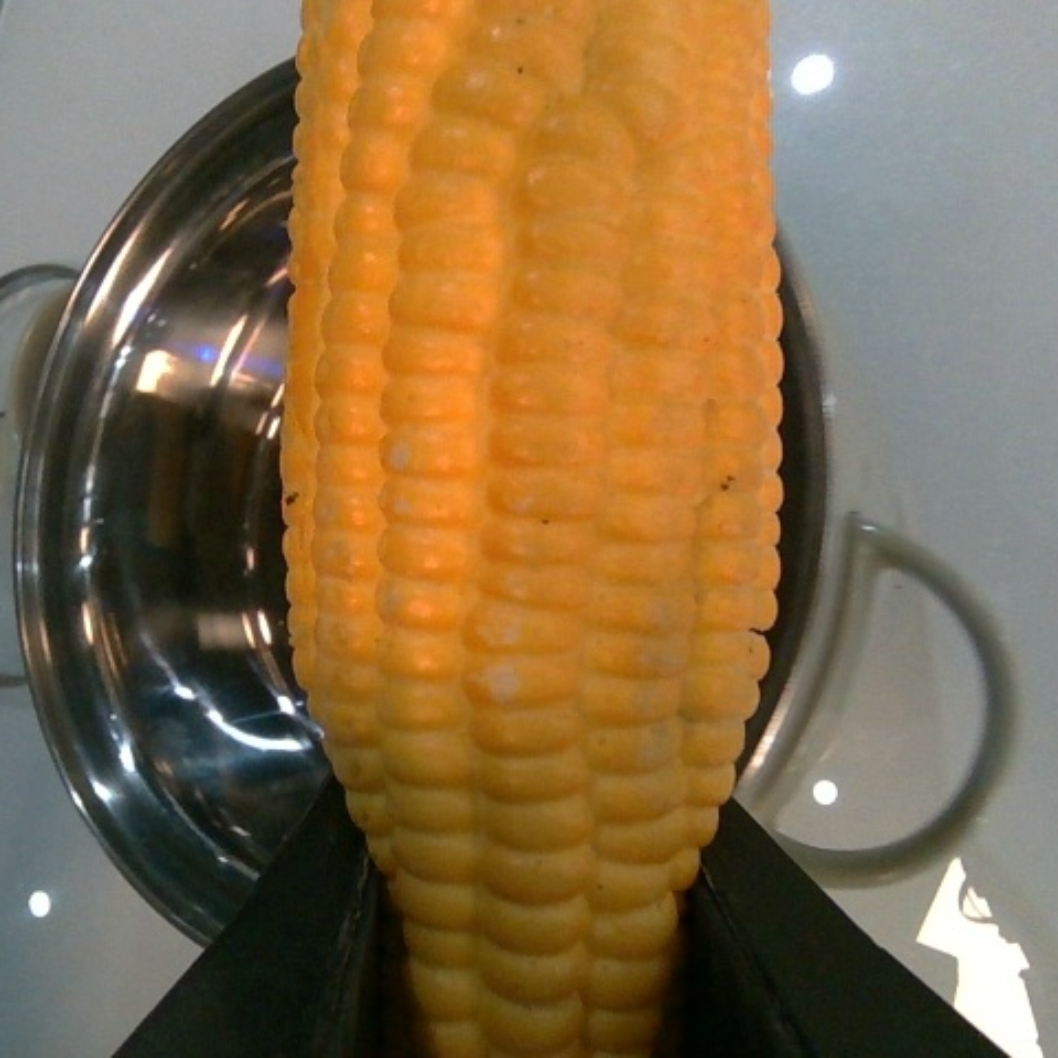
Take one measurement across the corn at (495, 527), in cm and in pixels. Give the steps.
Real span ≈ 4.1 cm
Edges: (287, 527), (776, 527)
Span in the image = 776 - 287 = 489 px
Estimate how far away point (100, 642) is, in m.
0.284
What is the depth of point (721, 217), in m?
0.069
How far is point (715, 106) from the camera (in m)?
0.069
